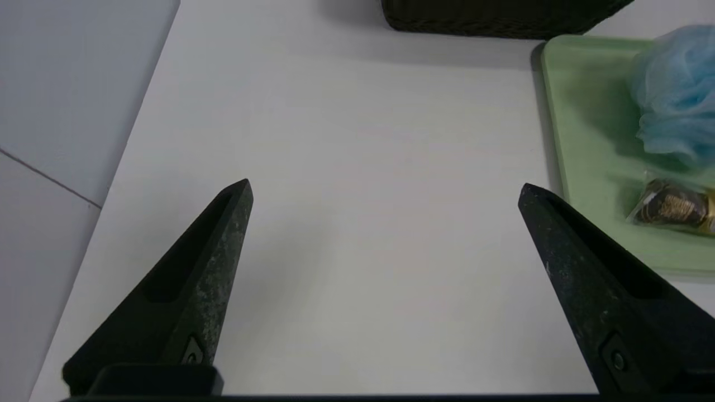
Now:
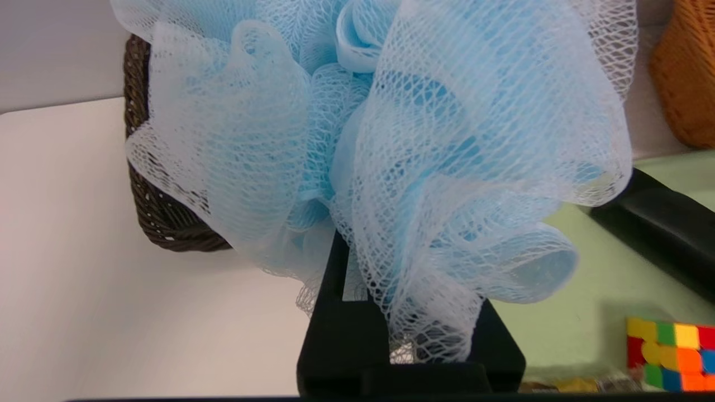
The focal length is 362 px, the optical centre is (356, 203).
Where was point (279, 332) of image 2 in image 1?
[415, 112]
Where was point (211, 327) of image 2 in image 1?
[353, 97]
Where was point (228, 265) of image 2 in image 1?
[376, 57]
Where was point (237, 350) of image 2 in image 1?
[374, 118]
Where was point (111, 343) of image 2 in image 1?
[261, 92]
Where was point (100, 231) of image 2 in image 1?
[268, 16]
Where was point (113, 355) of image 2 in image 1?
[261, 101]
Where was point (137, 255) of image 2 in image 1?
[296, 36]
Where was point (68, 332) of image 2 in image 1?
[226, 78]
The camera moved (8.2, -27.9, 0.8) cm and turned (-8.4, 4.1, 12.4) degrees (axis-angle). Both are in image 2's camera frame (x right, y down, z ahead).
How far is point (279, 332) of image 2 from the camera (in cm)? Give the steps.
Same point in image 1: (415, 112)
Lens distortion: small
Without the rotation = (415, 112) rotated by (8.4, -4.1, -12.4) degrees = (364, 46)
Disparity in y = 46 - 332 = -286 px
Pixels from centre = 46 - 203 = -157 px
Depth = (focal length * move down - pixels from centre * move ahead) / disparity = (362 * (-27.9) - (-157) * 0.8) / (-286) = (-10099.8 - (-125.6)) / (-286) = -9974.2 / (-286) = 34.9 cm
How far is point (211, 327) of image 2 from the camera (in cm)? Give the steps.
Same point in image 1: (353, 97)
Lens distortion: small
Without the rotation = (353, 97) rotated by (8.4, -4.1, -12.4) degrees = (296, 42)
Disparity in y = 42 - 327 = -285 px
Pixels from centre = 42 - 203 = -161 px
Depth = (focal length * move down - pixels from centre * move ahead) / disparity = (362 * (-27.9) - (-161) * 0.8) / (-285) = (-10099.8 - (-128.8)) / (-285) = -9971 / (-285) = 35.0 cm
